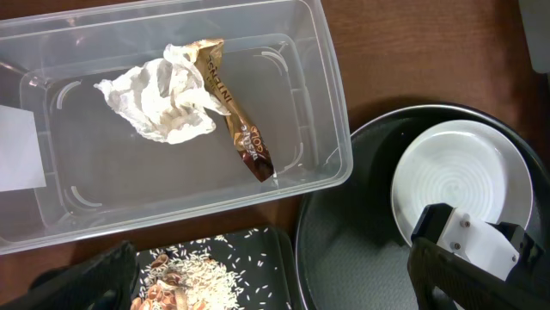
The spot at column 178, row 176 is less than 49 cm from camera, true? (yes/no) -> Yes
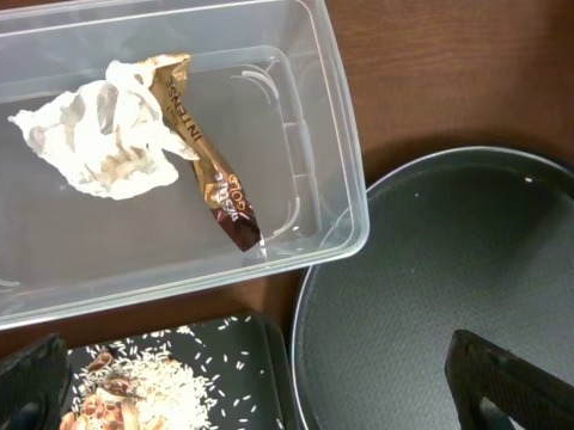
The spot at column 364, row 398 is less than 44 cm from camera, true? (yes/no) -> Yes
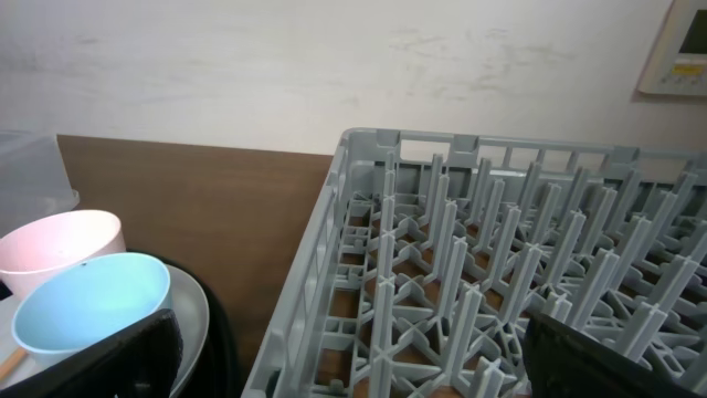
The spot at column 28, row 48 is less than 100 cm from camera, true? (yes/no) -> Yes
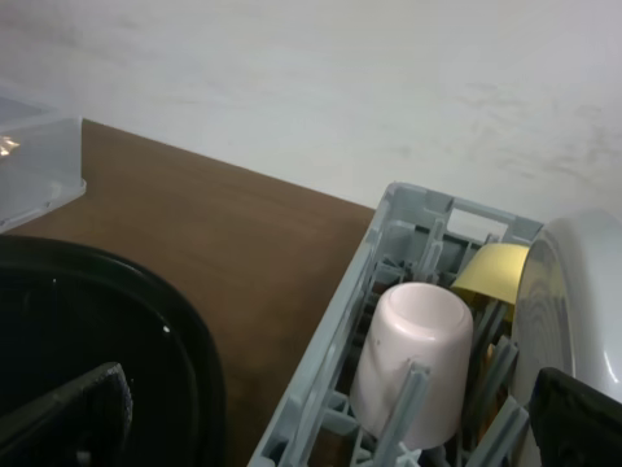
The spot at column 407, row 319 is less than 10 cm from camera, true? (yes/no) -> No
